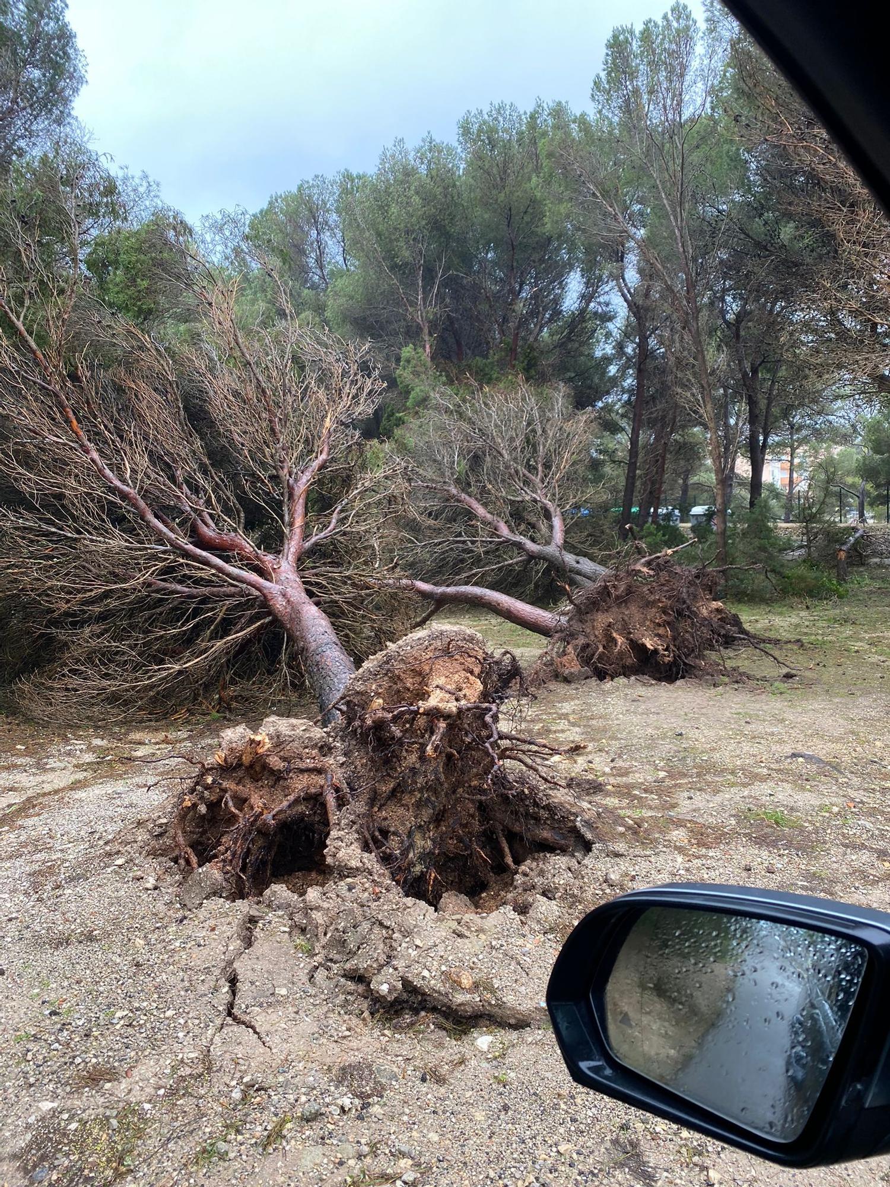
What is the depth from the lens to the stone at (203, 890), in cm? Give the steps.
Opposite edges: (180, 897), (223, 875)
Real size parallel to the image plane ≈ 19.9 cm
Size in the image = √((223 - 180)² + (897 - 875)²) = 48 px
Focal length ≈ 740 px
Distance = focal length × real size / size in the image = 740 × 19.9 / 48 = 306.8 cm
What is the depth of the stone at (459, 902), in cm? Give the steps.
Opposite edges: (437, 906), (475, 906)
Real size parallel to the image plane ≈ 15.3 cm
Size in the image = 475 - 437 = 38 px
Distance = focal length × real size / size in the image = 740 × 15.3 / 38 = 297.9 cm
